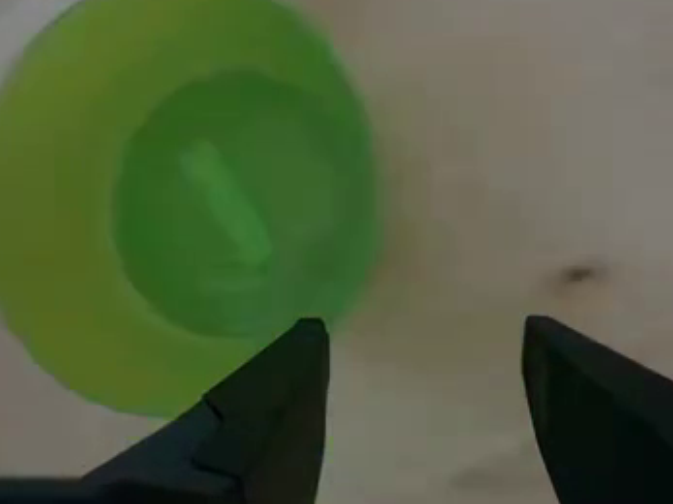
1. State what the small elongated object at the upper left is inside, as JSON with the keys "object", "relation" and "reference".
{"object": "small elongated object", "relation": "in", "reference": "green bowl"}
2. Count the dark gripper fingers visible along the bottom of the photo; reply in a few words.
Two gripper fingers
3. At what distance from the camera does the lime green bowl at (181,198) appear?
0.215 m
4. Report the depth value at the point at (425,466).
0.198 m
5. Please determine how far apart the lime green bowl at (181,198) and the point at (39,264) are.
0.048 m
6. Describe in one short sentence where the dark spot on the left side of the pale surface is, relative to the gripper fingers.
The dark spot is on the right side of the photo, not the left, just above the right gripper finger.
7. the depth at the point at (625,220)?
0.180 m
